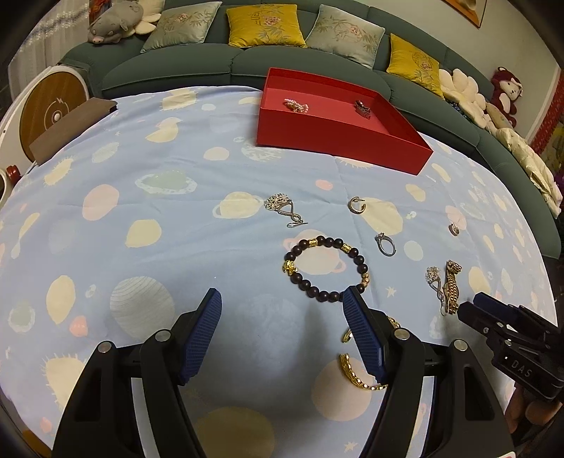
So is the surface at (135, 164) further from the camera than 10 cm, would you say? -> Yes
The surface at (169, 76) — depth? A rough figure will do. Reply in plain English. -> The distance between the lens and the surface at (169, 76) is 64 cm.
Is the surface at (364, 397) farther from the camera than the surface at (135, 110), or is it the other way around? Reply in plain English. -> Comparing the surface at (135, 110) and the surface at (364, 397), the more distant object is the surface at (135, 110).
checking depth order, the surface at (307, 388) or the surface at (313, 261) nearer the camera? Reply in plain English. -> In the comparison between the surface at (307, 388) and the surface at (313, 261), the closer to the camera is the surface at (307, 388).
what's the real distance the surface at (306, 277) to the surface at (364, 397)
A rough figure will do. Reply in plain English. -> The vector from the surface at (306, 277) to the surface at (364, 397) has a length of 10 cm.
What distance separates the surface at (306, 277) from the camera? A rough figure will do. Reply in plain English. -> The surface at (306, 277) has a depth from the camera of 16 cm.
